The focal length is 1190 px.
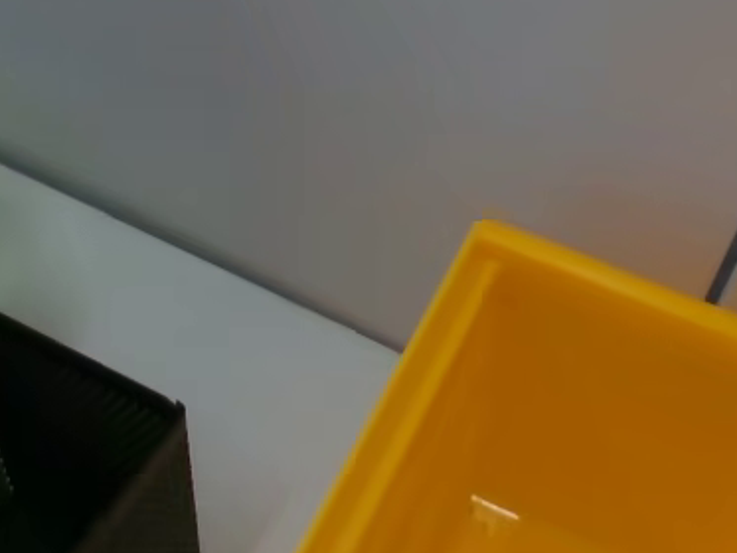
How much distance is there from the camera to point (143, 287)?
43.1 centimetres

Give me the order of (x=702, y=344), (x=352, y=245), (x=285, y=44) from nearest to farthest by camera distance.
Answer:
(x=702, y=344)
(x=285, y=44)
(x=352, y=245)

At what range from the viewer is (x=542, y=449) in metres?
0.355

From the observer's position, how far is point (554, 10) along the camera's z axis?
30.0 centimetres

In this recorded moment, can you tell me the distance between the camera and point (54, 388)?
0.995 feet

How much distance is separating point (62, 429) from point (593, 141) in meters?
0.162

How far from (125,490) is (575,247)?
0.153 metres

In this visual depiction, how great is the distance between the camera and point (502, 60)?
319mm

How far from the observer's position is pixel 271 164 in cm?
39.5

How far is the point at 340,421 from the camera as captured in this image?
0.402m

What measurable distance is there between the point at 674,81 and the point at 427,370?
0.094 meters

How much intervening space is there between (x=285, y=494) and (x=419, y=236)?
0.309 ft

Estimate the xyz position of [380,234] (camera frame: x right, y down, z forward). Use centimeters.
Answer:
(0.4, -1.4, 39.3)

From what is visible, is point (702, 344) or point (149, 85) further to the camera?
point (149, 85)

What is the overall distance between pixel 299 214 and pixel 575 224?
102 mm

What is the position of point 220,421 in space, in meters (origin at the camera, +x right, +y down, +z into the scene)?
(-0.050, 0.049, 0.399)

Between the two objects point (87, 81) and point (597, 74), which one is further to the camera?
point (87, 81)

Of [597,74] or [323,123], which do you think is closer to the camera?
[597,74]

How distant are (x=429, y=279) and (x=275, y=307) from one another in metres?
0.062

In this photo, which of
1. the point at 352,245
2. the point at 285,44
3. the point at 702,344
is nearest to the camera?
the point at 702,344

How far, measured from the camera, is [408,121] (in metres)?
0.351

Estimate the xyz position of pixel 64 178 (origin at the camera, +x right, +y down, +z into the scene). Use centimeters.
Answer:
(-11.7, -3.7, 46.1)

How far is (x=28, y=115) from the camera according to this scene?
0.442 metres
